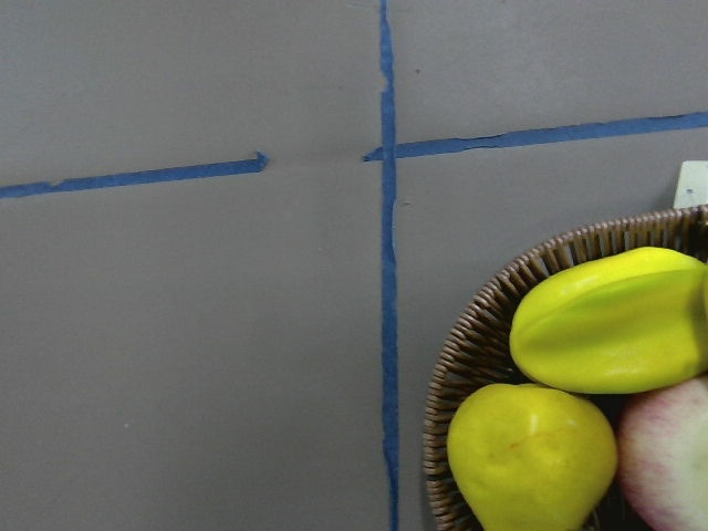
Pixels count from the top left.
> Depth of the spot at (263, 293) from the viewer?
The depth is 13.6 inches.
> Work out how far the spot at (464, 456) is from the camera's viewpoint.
The spot at (464, 456) sits about 9.1 inches away.
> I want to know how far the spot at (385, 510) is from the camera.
11.9 inches from the camera.
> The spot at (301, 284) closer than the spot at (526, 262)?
no
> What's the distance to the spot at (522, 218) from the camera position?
Maybe 12.5 inches.
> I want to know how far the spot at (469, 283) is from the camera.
12.5 inches from the camera.
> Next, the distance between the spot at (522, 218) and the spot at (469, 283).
I'd say 2.1 inches.
